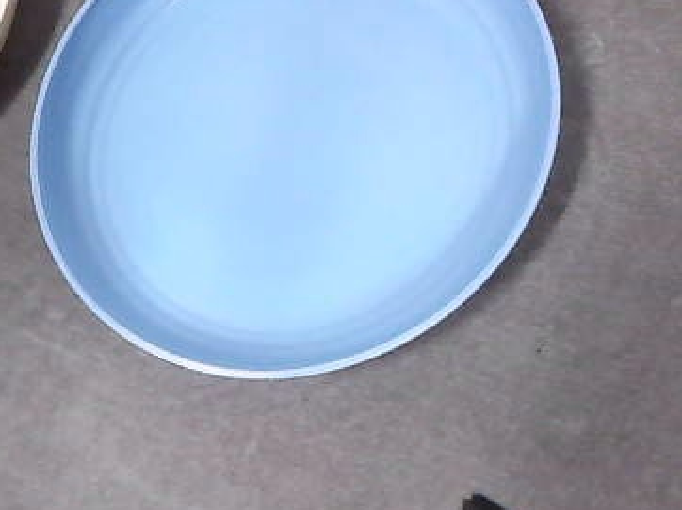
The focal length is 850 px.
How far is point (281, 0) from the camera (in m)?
0.35
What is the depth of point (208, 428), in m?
0.33
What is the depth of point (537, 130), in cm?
29.8
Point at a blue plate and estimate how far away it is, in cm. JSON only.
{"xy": [298, 127], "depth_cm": 33.9}
